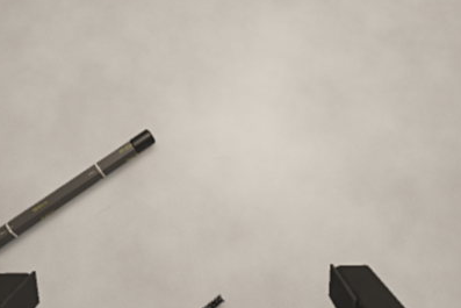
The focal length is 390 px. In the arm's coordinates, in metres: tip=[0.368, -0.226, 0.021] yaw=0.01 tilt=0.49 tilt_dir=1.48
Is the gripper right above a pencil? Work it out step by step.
Pencil: pixel (52, 201)
Going straight down, the gripper lands at: (186, 280)
Error right in the image ≈ -0.076 m
Error up in the image ≈ 0.045 m
Image right, in the arm's axes = (cos(yaw), sin(yaw)) = (cos(0.01), sin(0.01)) = (1.000, 0.010)
Image up, in the arm's axes = (-sin(yaw), cos(yaw)) = (-0.010, 1.000)
Move = error right * image right + error up * image up = -0.076 * (1.000, 0.010) + 0.045 * (-0.010, 1.000) = (-0.076, 0.044) m
Target = tip + move = (0.368, -0.226) + (-0.076, 0.044) = (0.292, -0.182) m
Length of the move = sqrt((-0.076)^2 + 0.044^2) = 0.088 m
Lined up (within 0.02 m)? 0.088 >= 0.02, so no
